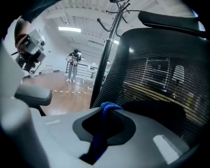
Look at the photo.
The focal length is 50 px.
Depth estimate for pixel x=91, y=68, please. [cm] about 254.8 cm
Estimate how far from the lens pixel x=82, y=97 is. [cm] about 128.0 cm
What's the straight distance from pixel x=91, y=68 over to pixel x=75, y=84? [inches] about 44.6 in
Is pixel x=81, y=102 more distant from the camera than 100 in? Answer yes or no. no
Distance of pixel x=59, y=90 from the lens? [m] about 1.155 m
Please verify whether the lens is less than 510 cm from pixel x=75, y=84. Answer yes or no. yes
